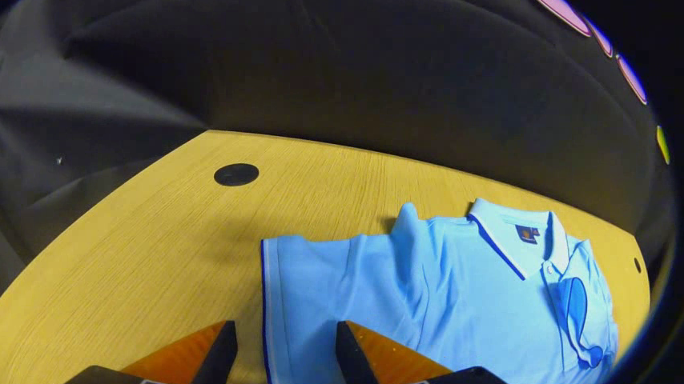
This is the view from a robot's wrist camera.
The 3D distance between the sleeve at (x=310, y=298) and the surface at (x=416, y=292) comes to 7.6 centimeters.
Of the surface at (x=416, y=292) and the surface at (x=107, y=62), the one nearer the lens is the surface at (x=416, y=292).
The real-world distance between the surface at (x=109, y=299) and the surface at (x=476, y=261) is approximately 31.4 centimeters.
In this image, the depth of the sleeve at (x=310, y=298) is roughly 15.6 centimeters.
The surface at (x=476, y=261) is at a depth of 21.0 centimeters.
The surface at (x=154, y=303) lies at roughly 13.0 centimeters from the camera.
